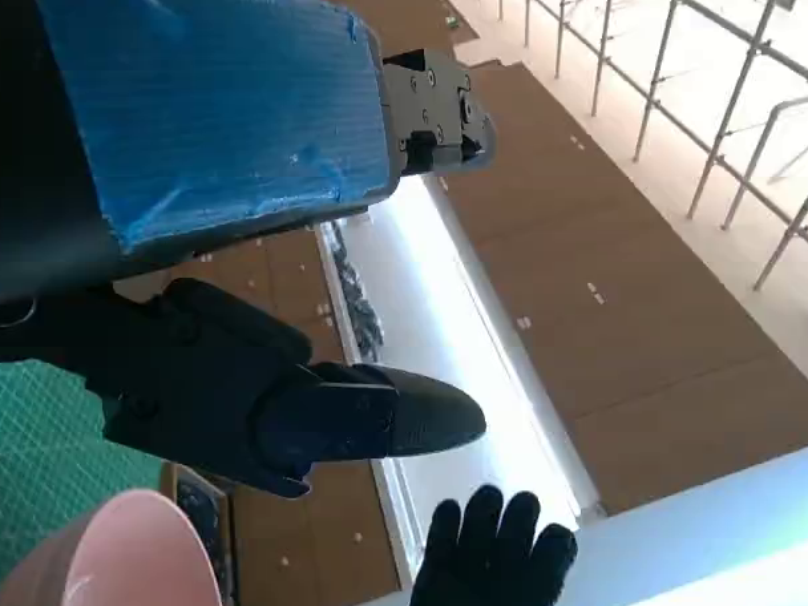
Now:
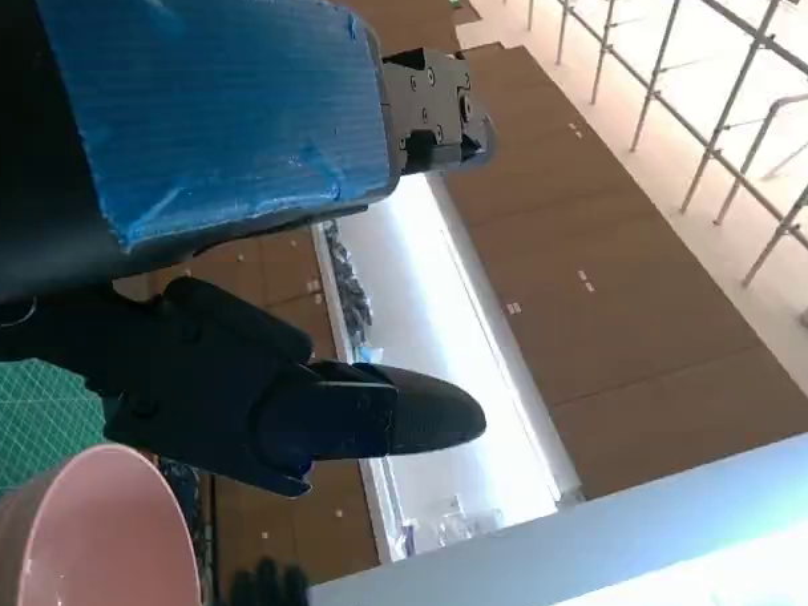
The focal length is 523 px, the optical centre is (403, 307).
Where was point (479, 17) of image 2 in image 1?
[476, 36]
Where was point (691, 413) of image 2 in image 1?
[709, 423]
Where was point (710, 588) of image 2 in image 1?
[738, 603]
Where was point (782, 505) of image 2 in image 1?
[807, 516]
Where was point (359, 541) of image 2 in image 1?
[379, 565]
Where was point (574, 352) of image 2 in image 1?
[587, 365]
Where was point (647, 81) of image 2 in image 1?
[646, 91]
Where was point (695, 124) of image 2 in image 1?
[697, 131]
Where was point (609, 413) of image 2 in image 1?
[625, 426]
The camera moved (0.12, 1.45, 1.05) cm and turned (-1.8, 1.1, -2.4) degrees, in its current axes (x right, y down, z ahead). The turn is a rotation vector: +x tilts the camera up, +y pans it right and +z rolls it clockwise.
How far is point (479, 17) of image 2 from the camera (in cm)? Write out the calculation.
Same point in image 1: (476, 36)
Lens distortion: small
Corrected for the turn = (476, 36) rotated by (1.8, -1.1, 2.4) degrees = (479, 19)
Parallax in y = 19 - 17 = 2 px, too small to triangulate
Depth ≈ 400.3 cm
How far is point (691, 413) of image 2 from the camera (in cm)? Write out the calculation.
Same point in image 1: (709, 423)
Lens distortion: small
Corrected for the turn = (709, 423) rotated by (1.8, -1.1, 2.4) degrees = (689, 417)
Parallax in y = 417 - 413 = 4 px, too small to triangulate
Depth ≈ 171.1 cm
